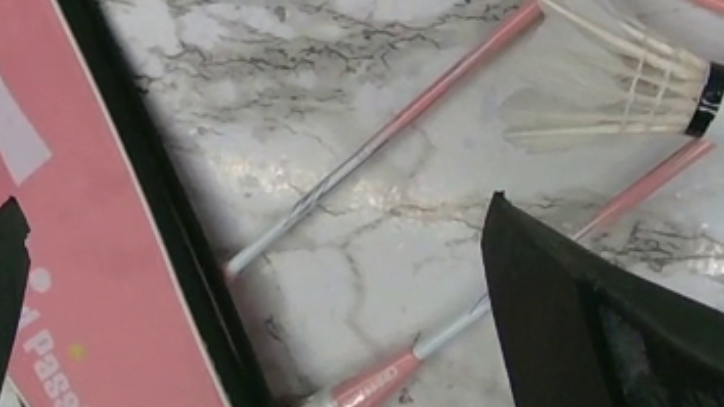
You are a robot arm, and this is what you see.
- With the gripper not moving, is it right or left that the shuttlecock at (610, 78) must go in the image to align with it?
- Left
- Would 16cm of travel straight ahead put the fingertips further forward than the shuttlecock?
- Yes
